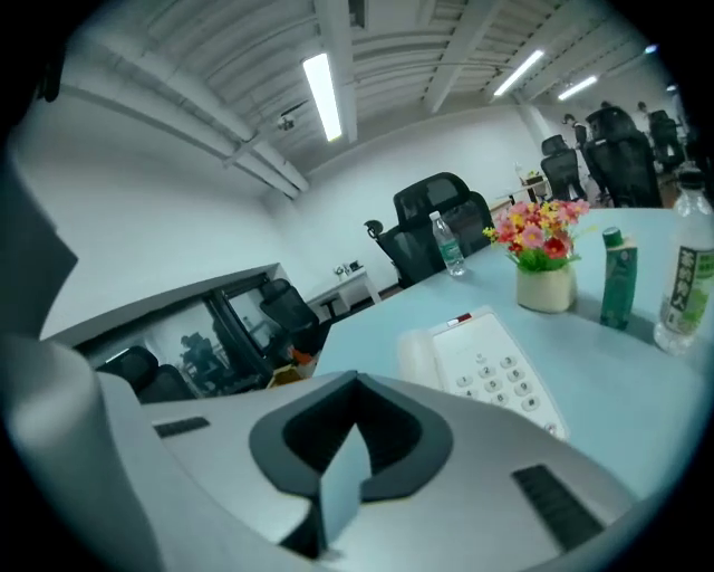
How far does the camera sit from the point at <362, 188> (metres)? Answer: 2.735 m.
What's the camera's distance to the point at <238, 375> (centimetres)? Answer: 137.9 cm.
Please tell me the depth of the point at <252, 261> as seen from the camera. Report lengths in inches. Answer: 71.5 in.
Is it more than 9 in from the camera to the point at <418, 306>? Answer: Yes.
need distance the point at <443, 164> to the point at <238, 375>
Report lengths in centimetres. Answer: 432.1 cm.
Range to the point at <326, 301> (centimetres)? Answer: 204.0 cm.
